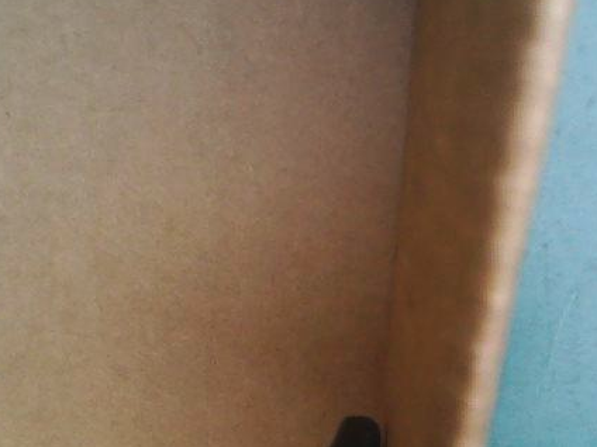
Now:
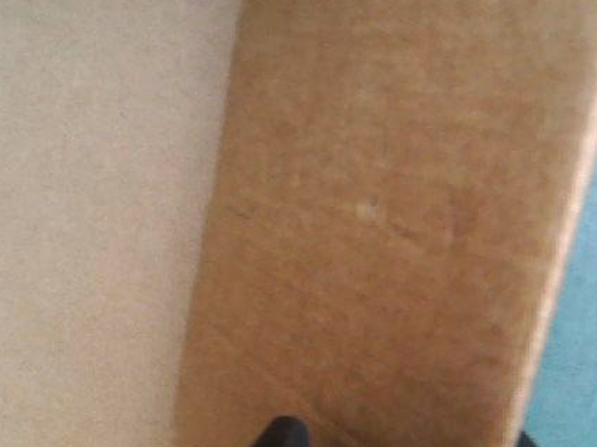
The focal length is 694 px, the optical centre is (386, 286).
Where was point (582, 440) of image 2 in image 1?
[544, 394]
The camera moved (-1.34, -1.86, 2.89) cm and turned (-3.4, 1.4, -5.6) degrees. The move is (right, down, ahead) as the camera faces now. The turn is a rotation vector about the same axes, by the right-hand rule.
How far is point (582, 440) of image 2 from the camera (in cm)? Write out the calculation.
Match in image 1: (544, 394)
Lens distortion: small
With the camera's turn undone = (544, 394) rotated by (3.4, -1.4, 5.6) degrees = (516, 366)
Parallax in y = 366 - 440 = -74 px
Pixels from centre = 366 - 286 = 80 px
Depth = (focal length * move down - pixels from centre * move ahead) / parallax = (694 * (-1.86) - 80 * 2.89) / (-74) = (-1290.84 - 231.2) / (-74) = -1522.04 / (-74) = 20.6 cm
